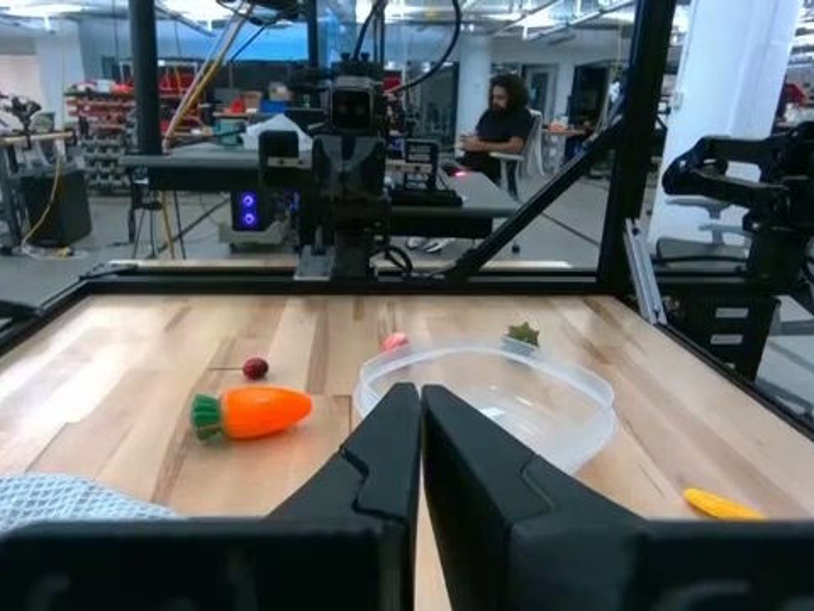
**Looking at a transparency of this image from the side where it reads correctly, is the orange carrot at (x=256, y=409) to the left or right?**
left

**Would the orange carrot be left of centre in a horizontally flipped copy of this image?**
no

